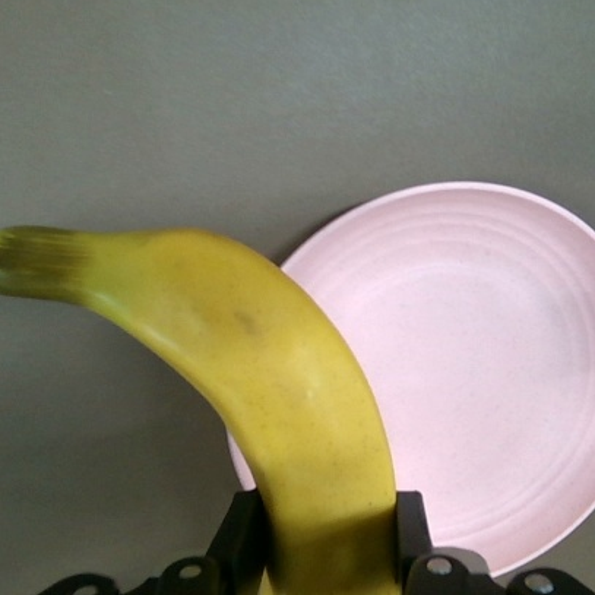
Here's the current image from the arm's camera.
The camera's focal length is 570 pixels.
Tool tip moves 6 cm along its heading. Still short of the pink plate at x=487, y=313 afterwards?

Yes.

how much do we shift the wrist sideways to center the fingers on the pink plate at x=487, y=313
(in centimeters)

6.7 cm right.

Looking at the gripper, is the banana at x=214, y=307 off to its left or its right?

Left, judging by the image.

